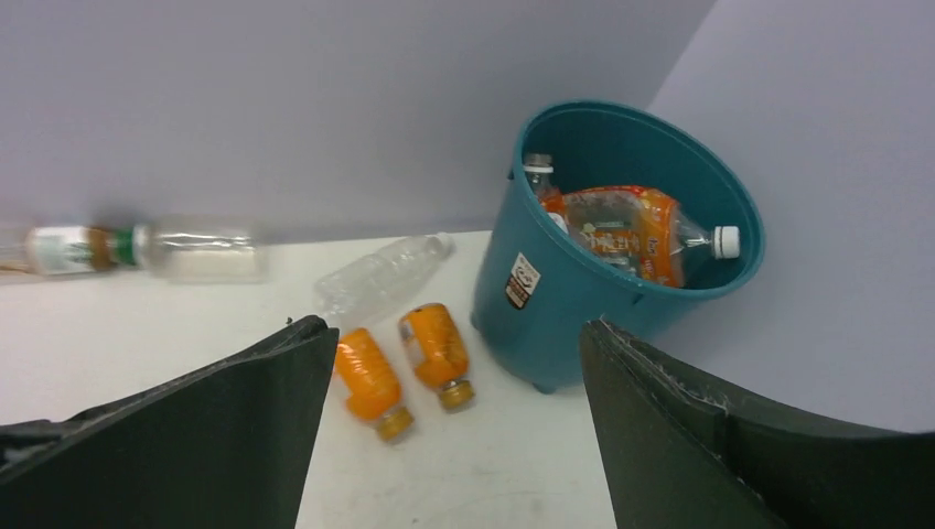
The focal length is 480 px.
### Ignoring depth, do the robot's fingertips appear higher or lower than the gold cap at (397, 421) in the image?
higher

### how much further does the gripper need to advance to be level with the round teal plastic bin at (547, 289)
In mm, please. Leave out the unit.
178

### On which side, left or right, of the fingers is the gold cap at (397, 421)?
left

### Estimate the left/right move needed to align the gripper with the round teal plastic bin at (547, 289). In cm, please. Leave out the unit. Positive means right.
+7.8

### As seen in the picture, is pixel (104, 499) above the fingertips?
no

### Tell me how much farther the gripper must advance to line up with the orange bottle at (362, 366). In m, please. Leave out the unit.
0.157

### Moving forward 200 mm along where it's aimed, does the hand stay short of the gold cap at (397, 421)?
no

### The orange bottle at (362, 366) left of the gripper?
yes

